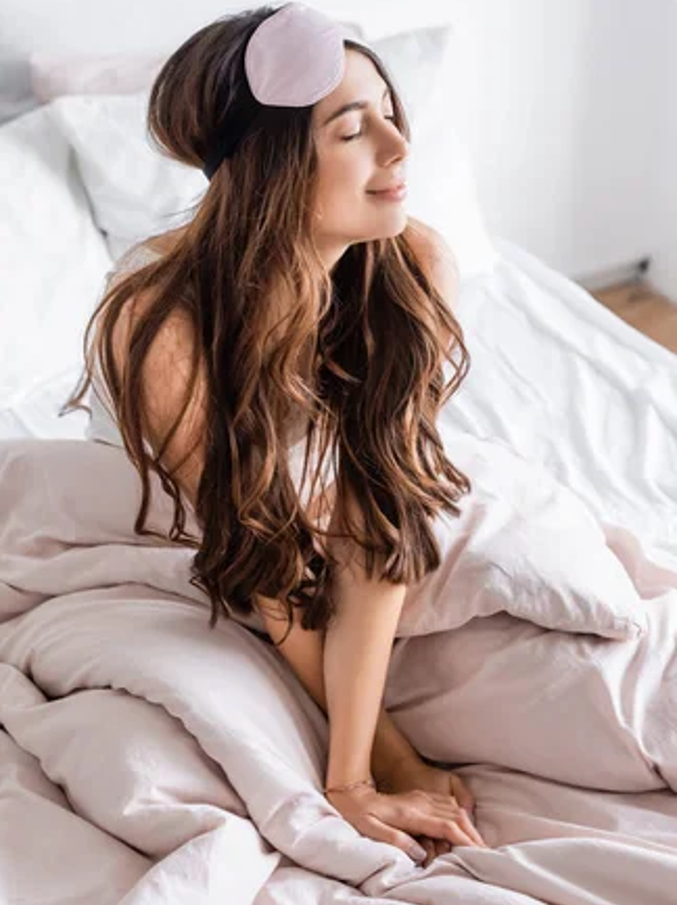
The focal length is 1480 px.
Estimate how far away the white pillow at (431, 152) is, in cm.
225.0
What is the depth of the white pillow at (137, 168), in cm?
207.2
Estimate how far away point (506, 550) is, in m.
1.433
